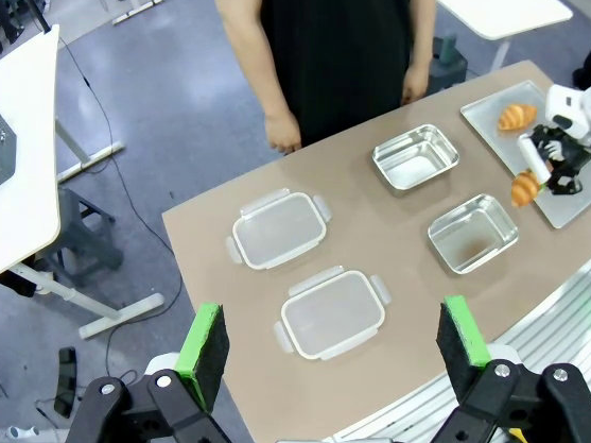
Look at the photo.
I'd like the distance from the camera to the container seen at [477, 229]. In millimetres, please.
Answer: 821
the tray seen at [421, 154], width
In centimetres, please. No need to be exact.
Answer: 12
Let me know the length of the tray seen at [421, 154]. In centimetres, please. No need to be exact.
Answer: 18
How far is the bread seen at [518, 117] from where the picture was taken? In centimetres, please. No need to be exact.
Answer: 92
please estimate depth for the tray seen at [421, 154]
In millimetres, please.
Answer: 924
